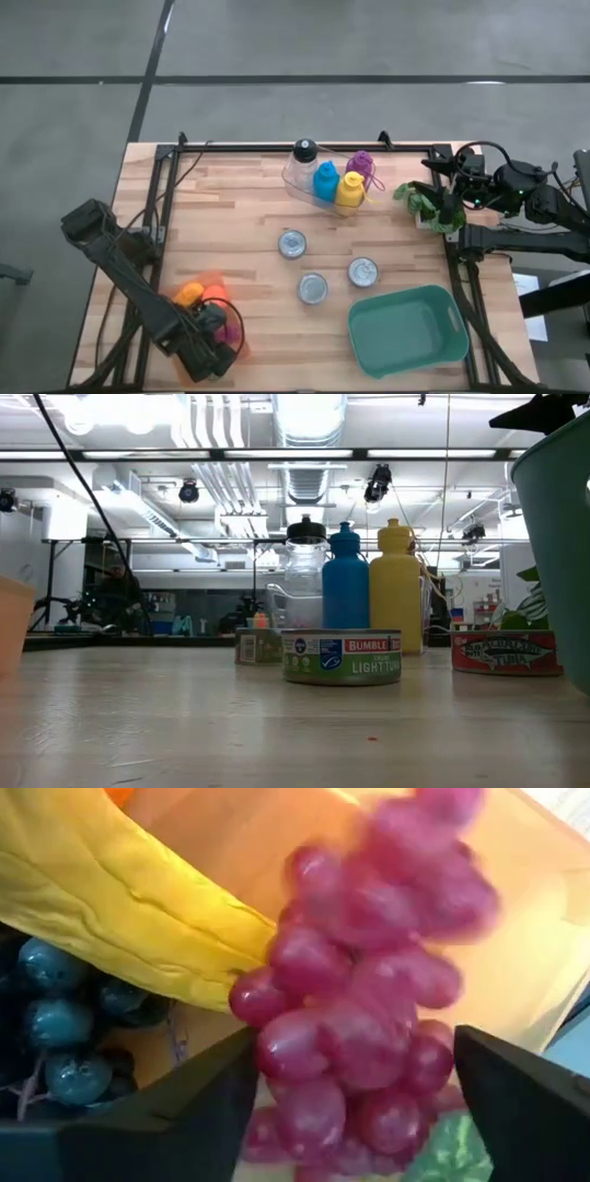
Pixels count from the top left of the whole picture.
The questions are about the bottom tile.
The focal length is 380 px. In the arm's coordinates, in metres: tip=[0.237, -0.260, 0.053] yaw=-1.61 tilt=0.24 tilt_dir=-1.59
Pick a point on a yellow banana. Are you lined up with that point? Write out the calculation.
Yellow banana: at (97, 886)
Spot straight below the gripper: (360, 1039)
Gap right in the picture ≈ -0.062 m
Gap up in the picture ≈ 0.045 m
Picture right, in the arm's axes = (cos(yaw), sin(yaw)) = (cos(-1.61), sin(-1.61)) = (-0.039, -0.999)
Picture up, in the arm's axes = (-sin(yaw), cos(yaw)) = (0.999, -0.039)
Move = gap right × picture right + gap up × picture up = -0.062 × (-0.039, -0.999) + 0.045 × (0.999, -0.039) = (0.047, 0.060) m
Goal = tip + move = (0.237, -0.260) + (0.047, 0.060) = (0.284, -0.200) m
Length of the move = √(0.047² + 0.060²) = 0.076 m
Lined up (within 0.02 m)? 0.076 ≥ 0.02, so no
